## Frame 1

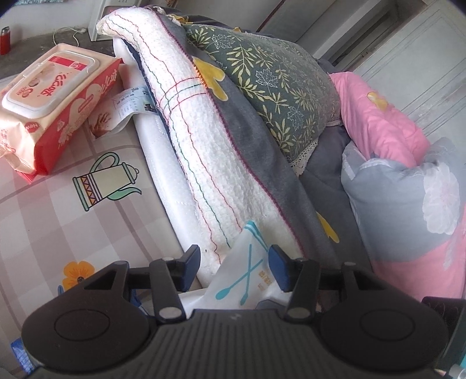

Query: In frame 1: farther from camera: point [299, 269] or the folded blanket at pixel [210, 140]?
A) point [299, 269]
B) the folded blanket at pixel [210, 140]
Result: B
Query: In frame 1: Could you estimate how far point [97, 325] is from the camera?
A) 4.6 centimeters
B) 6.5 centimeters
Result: A
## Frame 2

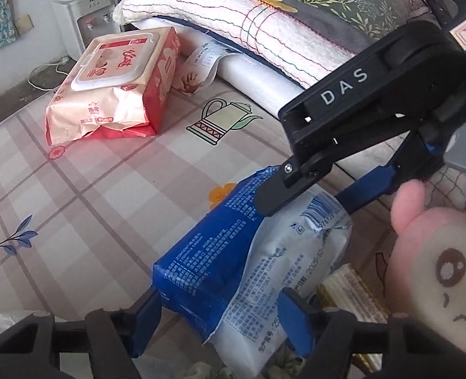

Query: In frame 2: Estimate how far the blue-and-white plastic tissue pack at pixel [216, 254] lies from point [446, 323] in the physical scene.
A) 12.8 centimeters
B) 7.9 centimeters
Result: A
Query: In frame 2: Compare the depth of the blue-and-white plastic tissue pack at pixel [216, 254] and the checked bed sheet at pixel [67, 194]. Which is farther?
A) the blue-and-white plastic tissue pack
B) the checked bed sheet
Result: B
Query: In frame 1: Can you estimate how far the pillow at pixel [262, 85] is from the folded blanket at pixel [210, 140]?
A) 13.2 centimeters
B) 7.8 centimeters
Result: A
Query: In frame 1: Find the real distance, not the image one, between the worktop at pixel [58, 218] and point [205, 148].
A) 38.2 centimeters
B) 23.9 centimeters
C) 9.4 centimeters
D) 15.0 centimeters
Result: D
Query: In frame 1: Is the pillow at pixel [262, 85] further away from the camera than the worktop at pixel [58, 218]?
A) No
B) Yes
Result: B
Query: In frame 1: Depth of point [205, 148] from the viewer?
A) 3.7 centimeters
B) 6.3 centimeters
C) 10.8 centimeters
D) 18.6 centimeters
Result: D
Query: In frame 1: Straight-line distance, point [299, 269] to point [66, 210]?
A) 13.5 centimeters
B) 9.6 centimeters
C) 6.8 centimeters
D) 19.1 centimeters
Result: D
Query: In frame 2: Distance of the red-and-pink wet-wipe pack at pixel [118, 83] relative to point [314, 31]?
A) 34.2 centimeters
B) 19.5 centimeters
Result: B
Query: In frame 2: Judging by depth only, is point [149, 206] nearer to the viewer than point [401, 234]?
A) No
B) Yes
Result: A
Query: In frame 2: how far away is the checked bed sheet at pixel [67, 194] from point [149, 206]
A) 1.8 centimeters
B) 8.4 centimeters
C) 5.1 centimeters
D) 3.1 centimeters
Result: B
